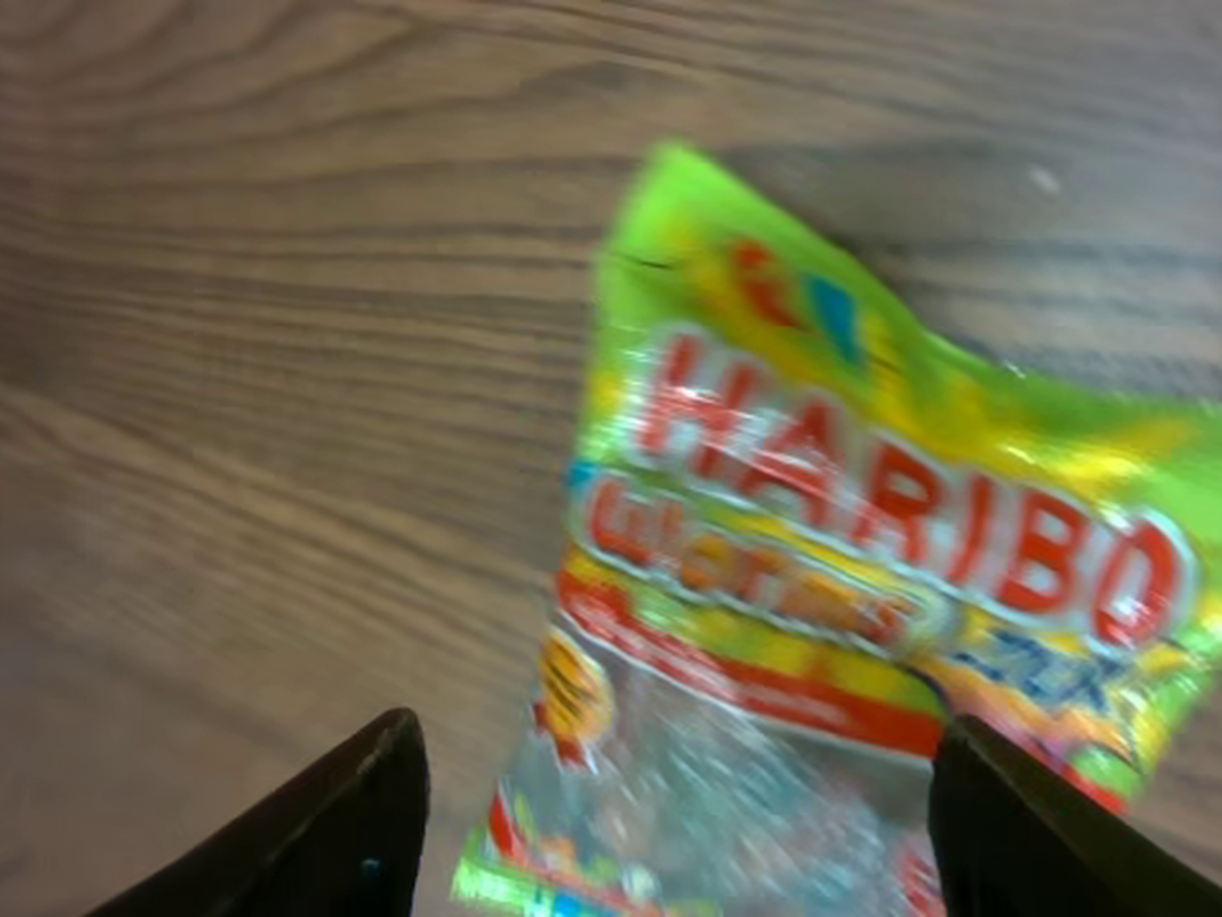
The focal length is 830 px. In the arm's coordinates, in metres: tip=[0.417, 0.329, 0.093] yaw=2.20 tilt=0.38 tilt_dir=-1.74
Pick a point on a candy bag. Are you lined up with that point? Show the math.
Candy bag: at (899, 536)
Spot straight below the gripper: (764, 592)
Error right in the picture: about 0.023 m
Error up in the picture: about 0.010 m
Picture right, in the arm's axes = (cos(yaw), sin(yaw)) = (cos(2.20), sin(2.20)) = (-0.589, 0.808)
Picture up, in the arm's axes = (-sin(yaw), cos(yaw)) = (-0.808, -0.589)
Move = error right * picture right + error up * picture up = 0.023 * (-0.589, 0.808) + 0.010 * (-0.808, -0.589) = (-0.022, 0.013) m
Target = tip + move = (0.417, 0.329) + (-0.022, 0.013) = (0.395, 0.342) m
Distance to move = sqrt((-0.022)^2 + 0.013^2) = 0.026 m
Lined up (within 0.02 m)? 0.026 >= 0.02, so no
